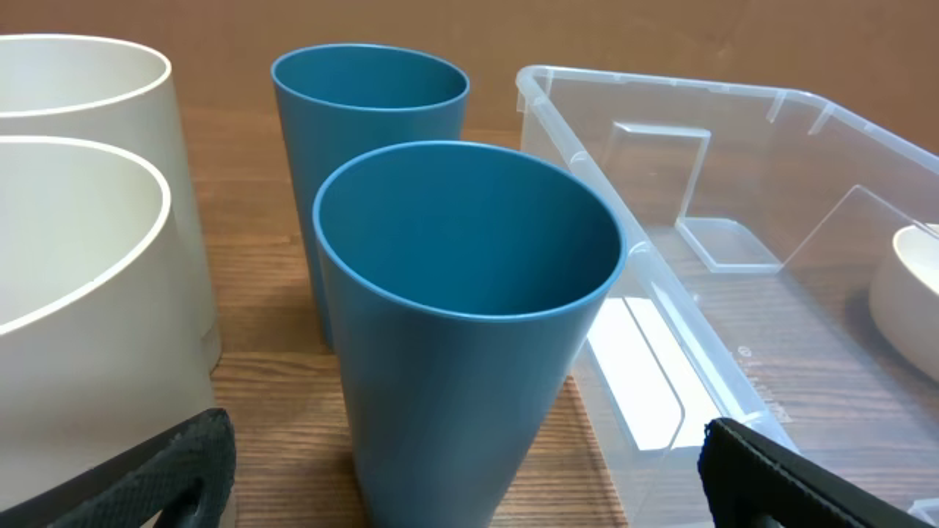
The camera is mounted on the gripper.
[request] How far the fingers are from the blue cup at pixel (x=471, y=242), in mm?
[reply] 112
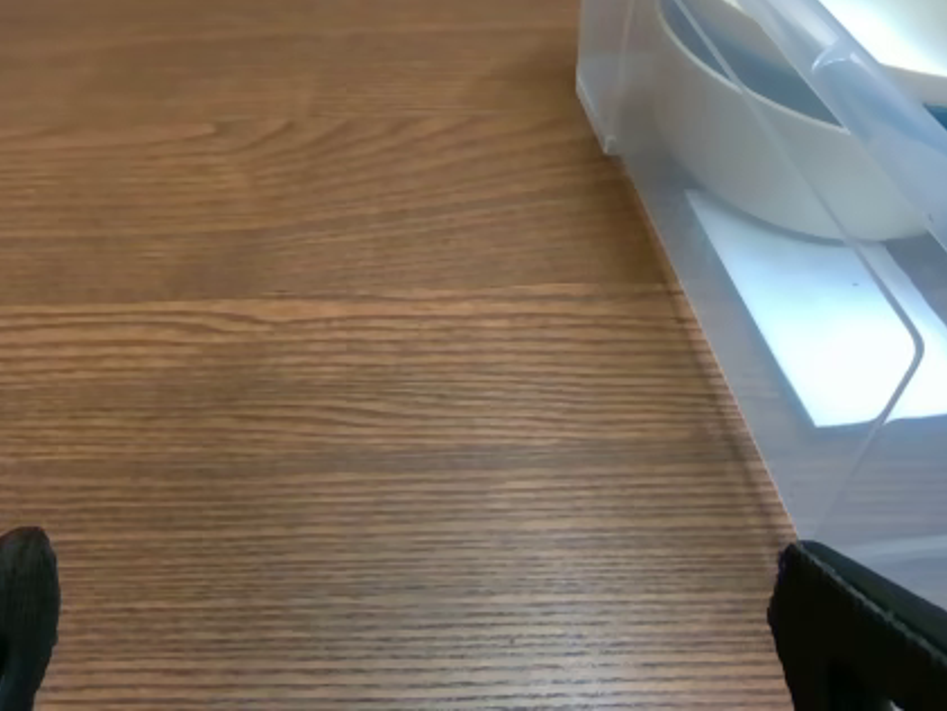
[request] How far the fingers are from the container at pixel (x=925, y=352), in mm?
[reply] 253
